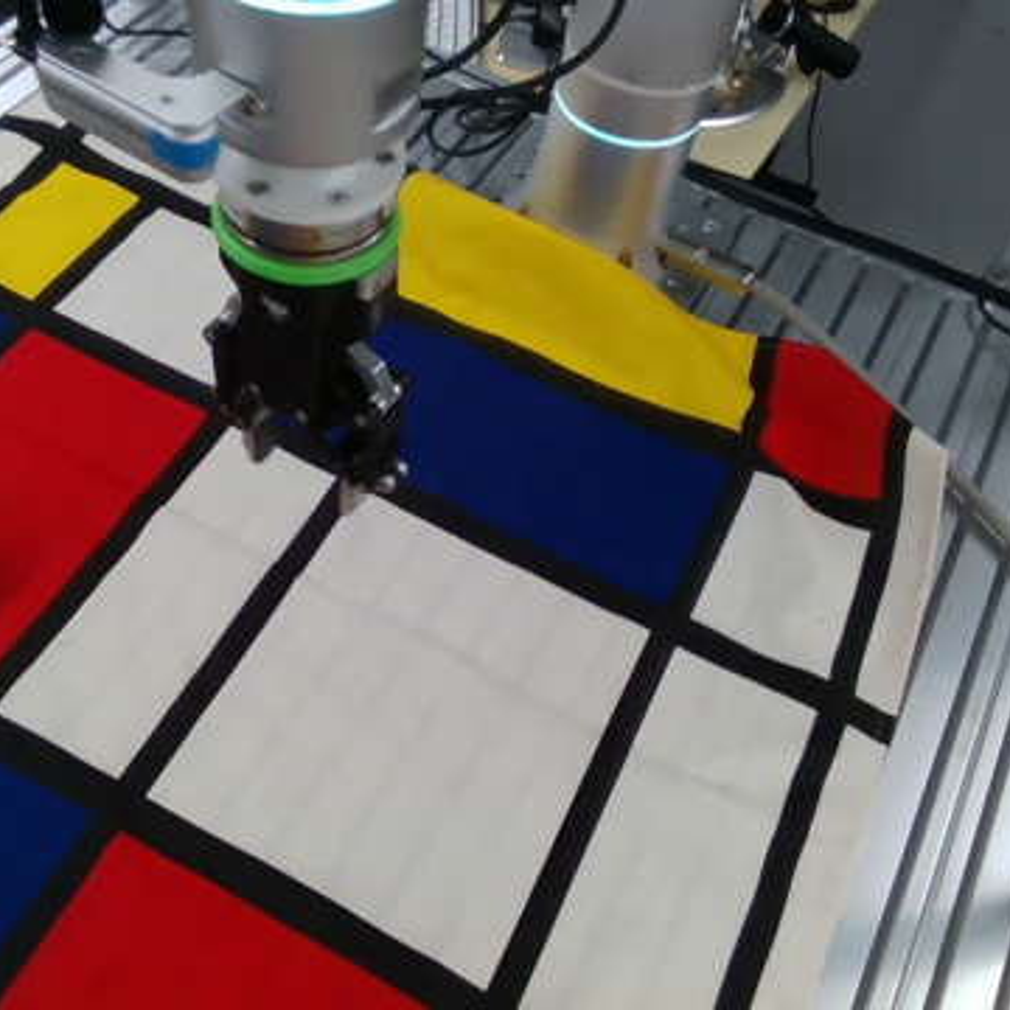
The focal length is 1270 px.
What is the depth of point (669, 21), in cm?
93.2
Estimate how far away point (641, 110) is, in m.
0.991
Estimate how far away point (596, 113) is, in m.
1.008
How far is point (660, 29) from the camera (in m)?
0.937
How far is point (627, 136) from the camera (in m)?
1.011
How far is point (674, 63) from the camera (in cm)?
95.8
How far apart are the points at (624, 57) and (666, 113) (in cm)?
6.0
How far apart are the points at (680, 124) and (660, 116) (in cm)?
2.4
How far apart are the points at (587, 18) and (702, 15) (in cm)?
9.0
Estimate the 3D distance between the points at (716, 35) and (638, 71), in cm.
6.2
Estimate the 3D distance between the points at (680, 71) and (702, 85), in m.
0.033
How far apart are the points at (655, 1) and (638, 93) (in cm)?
7.4
